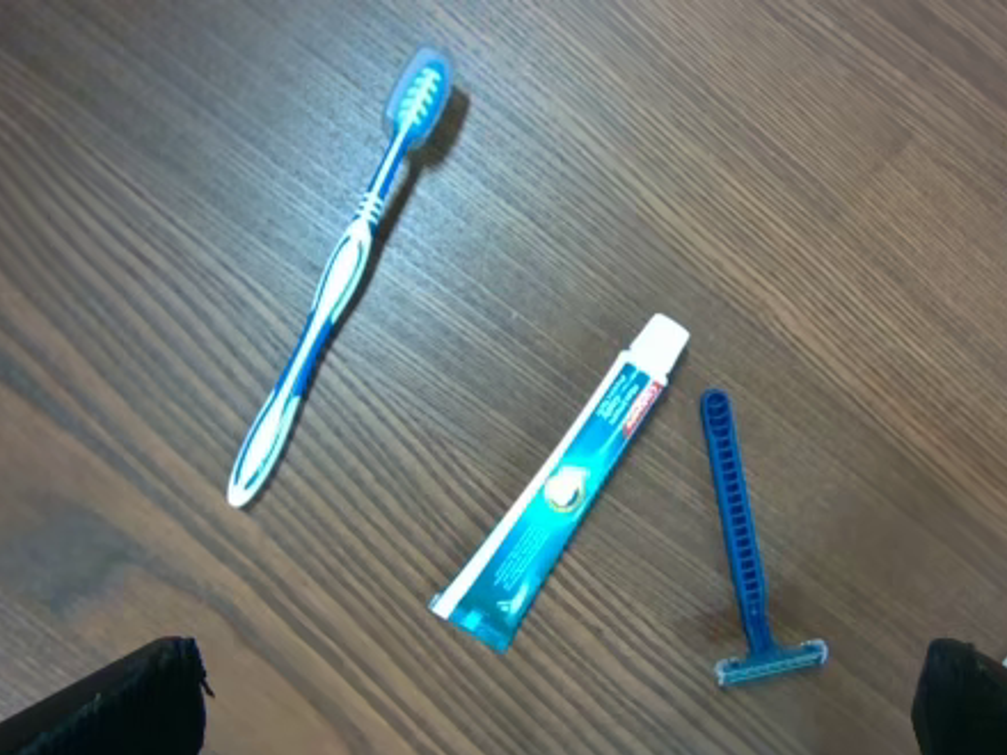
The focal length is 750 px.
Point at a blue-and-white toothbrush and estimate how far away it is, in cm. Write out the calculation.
Location: (422, 90)
Opposite edges: (245, 503), (437, 53)
Size in the image = sqrt((437 - 245)^2 + (503 - 53)^2) = 489 px
Physical size: about 18.6 cm
Distance = focal length * physical size / size in the image = 750 * 18.6 / 489 = 28.5 cm
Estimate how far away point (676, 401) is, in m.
0.298
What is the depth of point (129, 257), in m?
0.287
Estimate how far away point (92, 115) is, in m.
0.286
